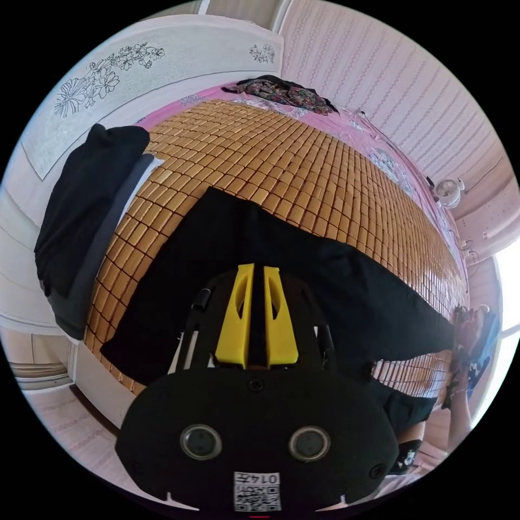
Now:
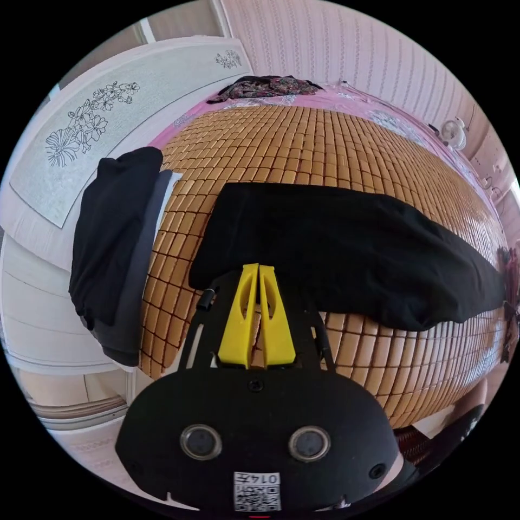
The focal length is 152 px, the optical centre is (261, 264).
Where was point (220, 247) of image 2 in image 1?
[174, 249]
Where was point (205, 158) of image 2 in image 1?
[190, 150]
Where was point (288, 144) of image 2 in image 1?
[274, 161]
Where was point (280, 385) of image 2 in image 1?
on the gripper
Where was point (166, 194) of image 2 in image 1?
[142, 179]
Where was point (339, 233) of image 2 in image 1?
[285, 264]
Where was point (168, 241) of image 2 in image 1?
[131, 227]
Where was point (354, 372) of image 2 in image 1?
hidden
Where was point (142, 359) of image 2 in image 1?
[87, 334]
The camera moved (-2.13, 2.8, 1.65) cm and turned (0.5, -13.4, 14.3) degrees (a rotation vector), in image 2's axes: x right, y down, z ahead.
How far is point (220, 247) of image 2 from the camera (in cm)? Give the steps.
Same point in image 1: (174, 249)
Lens distortion: too large to triangulate
Depth by eye ≈ 20.0 cm
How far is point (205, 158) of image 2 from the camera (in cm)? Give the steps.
Same point in image 1: (190, 150)
Lens distortion: too large to triangulate
Depth by eye ≈ 28.5 cm
